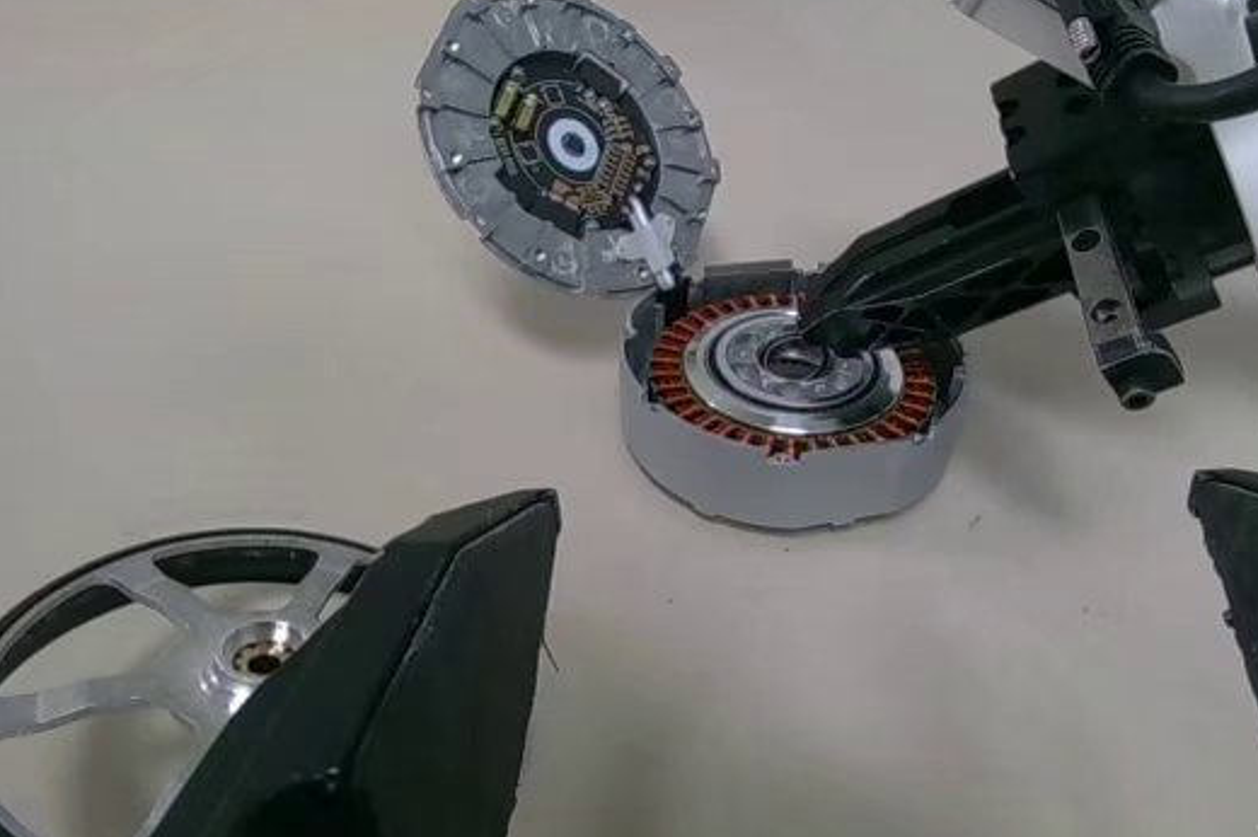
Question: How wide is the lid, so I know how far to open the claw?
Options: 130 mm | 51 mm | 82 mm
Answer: 82 mm

